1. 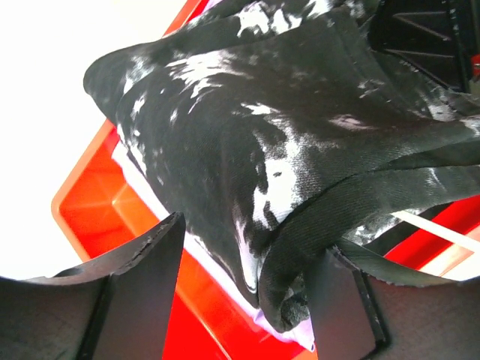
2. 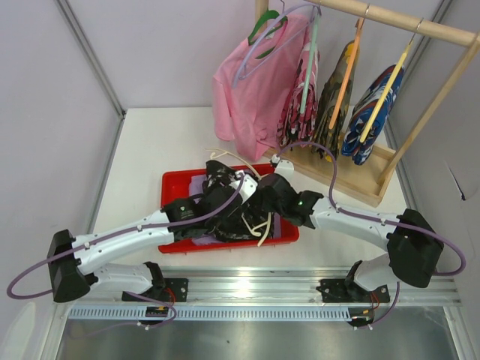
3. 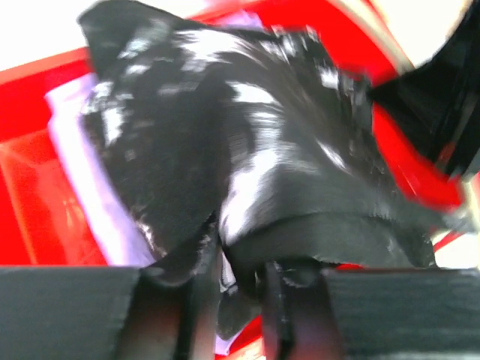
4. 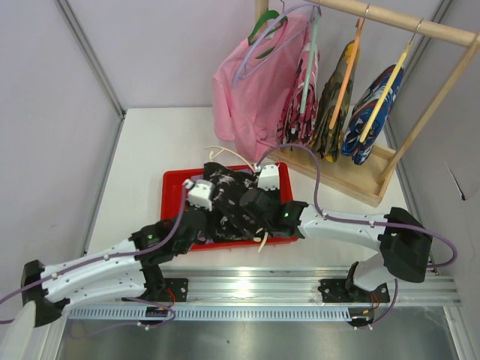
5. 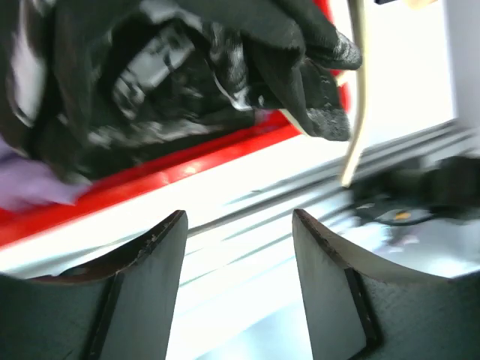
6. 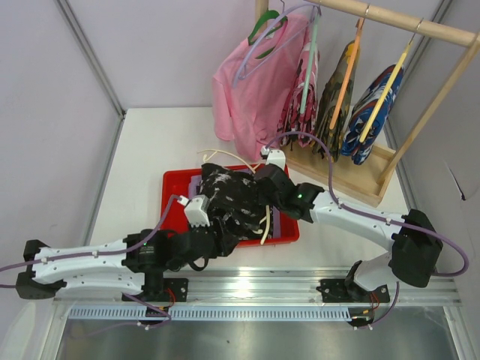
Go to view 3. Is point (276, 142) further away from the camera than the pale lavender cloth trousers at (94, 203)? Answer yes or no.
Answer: No
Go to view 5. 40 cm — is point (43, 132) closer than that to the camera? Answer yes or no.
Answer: Yes
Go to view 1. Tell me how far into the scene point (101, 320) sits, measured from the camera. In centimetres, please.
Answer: Point (101, 320) appears at a camera distance of 6.5 cm.
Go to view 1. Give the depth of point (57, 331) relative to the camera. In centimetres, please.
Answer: The camera sees point (57, 331) at a depth of 5.4 cm.
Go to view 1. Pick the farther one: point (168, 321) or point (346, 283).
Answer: When point (168, 321) and point (346, 283) are compared by camera distance, the farther is point (168, 321).
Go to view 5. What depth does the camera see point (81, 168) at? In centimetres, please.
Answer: The camera is separated from point (81, 168) by 21.7 cm.
